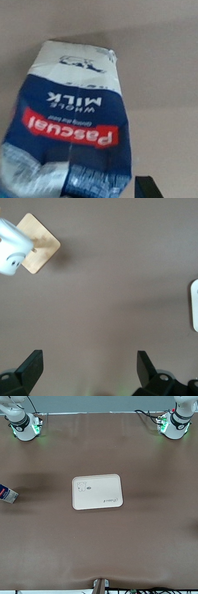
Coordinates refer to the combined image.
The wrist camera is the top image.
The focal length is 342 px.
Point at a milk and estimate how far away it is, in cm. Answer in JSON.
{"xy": [72, 119], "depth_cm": 20.1}
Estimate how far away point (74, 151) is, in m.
0.18
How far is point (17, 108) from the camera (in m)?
0.21
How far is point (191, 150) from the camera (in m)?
0.38
